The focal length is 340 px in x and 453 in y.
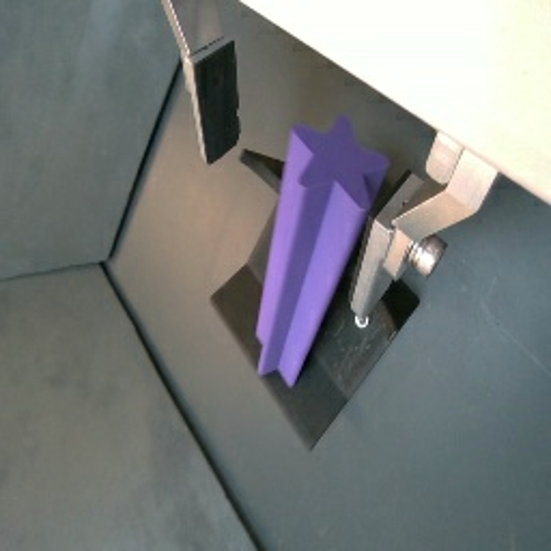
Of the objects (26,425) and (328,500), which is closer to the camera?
(328,500)

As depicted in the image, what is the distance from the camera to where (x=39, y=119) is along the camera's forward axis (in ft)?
1.095

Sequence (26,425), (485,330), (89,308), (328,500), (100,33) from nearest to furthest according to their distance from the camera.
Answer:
(485,330)
(328,500)
(100,33)
(26,425)
(89,308)

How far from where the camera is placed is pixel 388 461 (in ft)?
0.813

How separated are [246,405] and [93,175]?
0.246 metres

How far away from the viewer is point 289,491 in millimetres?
297

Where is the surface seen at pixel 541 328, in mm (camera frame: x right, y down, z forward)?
(159, 23, 195)

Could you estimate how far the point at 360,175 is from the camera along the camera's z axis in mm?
138

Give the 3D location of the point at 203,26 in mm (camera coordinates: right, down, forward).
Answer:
(-26, -72, 129)

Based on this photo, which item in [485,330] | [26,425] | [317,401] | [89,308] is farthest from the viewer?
[89,308]

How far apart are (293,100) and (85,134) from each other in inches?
8.74

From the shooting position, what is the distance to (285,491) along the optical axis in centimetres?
29.9

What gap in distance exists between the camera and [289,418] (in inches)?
9.73

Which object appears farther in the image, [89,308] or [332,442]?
[89,308]

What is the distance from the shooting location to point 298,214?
141 mm

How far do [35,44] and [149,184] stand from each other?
134 mm

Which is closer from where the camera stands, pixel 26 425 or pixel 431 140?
pixel 431 140

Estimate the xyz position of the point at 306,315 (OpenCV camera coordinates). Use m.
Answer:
(0.021, 0.017, 0.193)

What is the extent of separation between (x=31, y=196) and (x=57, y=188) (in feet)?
0.102

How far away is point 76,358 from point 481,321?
387 mm

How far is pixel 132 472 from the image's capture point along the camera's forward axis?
0.330 metres

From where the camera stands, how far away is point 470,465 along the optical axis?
0.720ft

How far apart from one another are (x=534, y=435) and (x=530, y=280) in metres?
0.070
